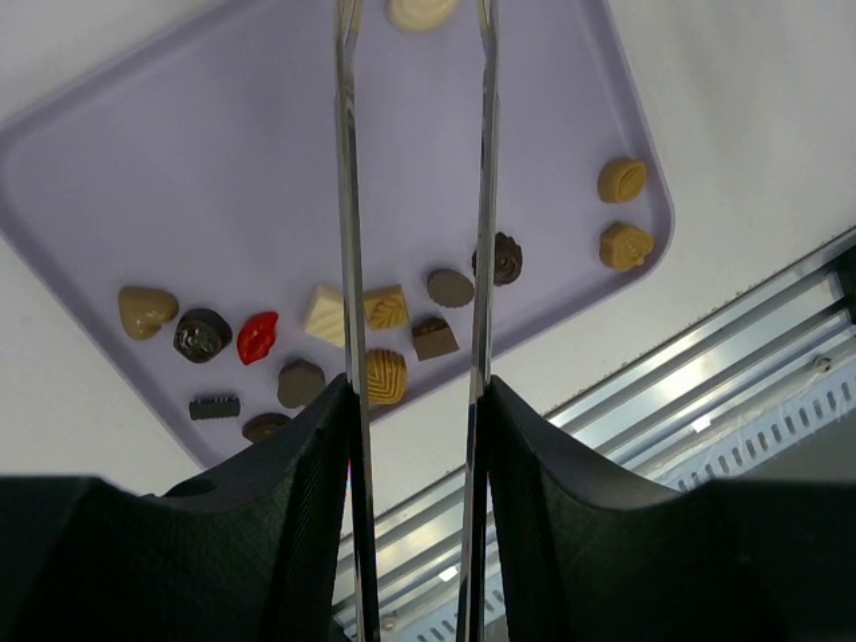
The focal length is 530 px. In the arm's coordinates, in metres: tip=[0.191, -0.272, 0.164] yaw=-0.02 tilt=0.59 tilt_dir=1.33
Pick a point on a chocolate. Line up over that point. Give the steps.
Chocolate: pixel (450, 288)
Where the gripper would land: (381, 278)
Error right in the image ~ 0.035 m
Error up in the image ~ -0.003 m
Image right, in the arm's axes = (cos(yaw), sin(yaw)) = (cos(-0.02), sin(-0.02)) = (1.000, -0.020)
Image up, in the arm's axes = (-sin(yaw), cos(yaw)) = (0.020, 1.000)
Move = error right * image right + error up * image up = 0.035 * (1.000, -0.020) + (-0.003) * (0.020, 1.000) = (0.035, -0.004) m
Goal = tip + move = (0.191, -0.272) + (0.035, -0.004) = (0.226, -0.276) m
Distance to move = sqrt(0.035**2 + (-0.004)**2) = 0.035 m
Lined up before the move (within 0.02 m)? 0.035 >= 0.02, so no
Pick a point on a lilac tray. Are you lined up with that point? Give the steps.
Lilac tray: pixel (179, 173)
Where the gripper would land: (381, 278)
Error right in the image ~ -0.098 m
Error up in the image ~ 0.056 m
Image right, in the arm's axes = (cos(yaw), sin(yaw)) = (cos(-0.02), sin(-0.02)) = (1.000, -0.020)
Image up, in the arm's axes = (-sin(yaw), cos(yaw)) = (0.020, 1.000)
Move = error right * image right + error up * image up = -0.098 * (1.000, -0.020) + 0.056 * (0.020, 1.000) = (-0.097, 0.058) m
Goal = tip + move = (0.191, -0.272) + (-0.097, 0.058) = (0.094, -0.214) m
Distance to move = sqrt((-0.097)**2 + 0.058**2) = 0.113 m
Lined up (within 0.02 m)? 0.113 >= 0.02, so no
